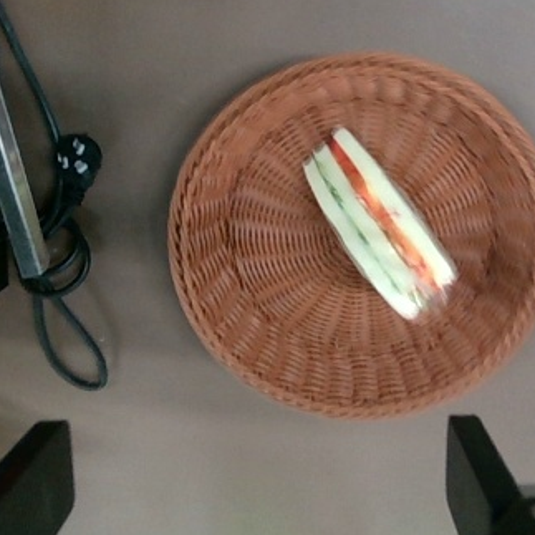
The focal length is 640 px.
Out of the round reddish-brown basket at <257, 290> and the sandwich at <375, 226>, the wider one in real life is the round reddish-brown basket.
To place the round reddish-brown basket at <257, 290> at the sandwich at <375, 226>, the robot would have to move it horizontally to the right in the image.
